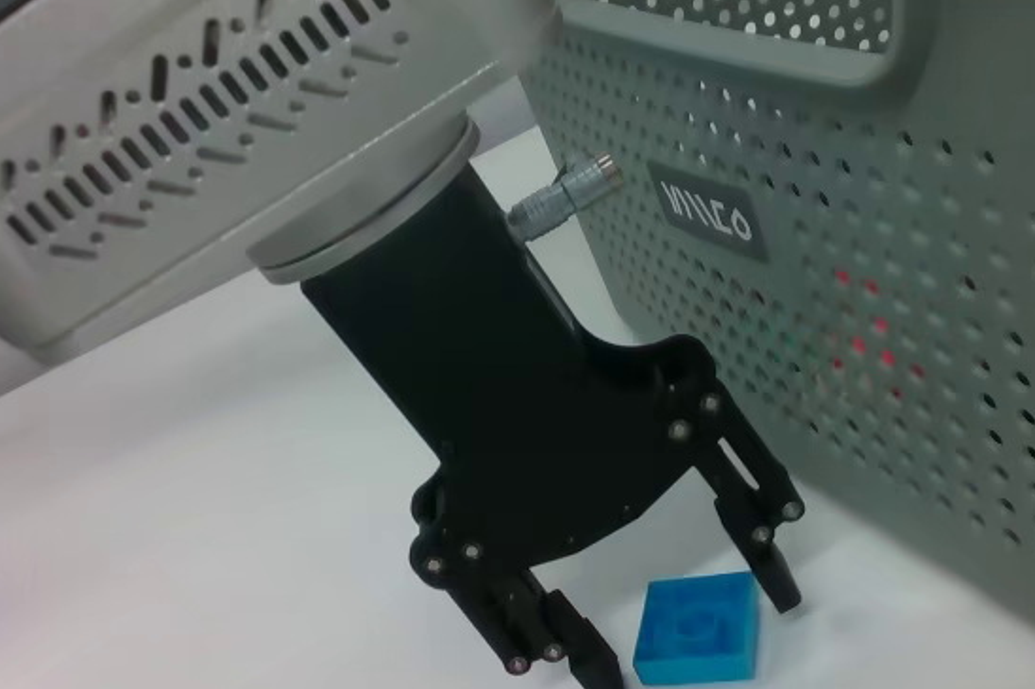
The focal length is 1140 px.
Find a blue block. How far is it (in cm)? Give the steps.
Position in the image: (699, 618)
Opposite edges: (638, 634), (757, 625)
Size in pixels = √((757 − 638)² + (634 − 625)²) = 119 px
Physical size ≈ 3.3 cm
Distance = focal length × physical size / size in pixels = 1140 × 3.3 / 119 = 31.6 cm
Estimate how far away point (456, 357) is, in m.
0.243
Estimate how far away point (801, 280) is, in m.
0.283
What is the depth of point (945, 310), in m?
0.240
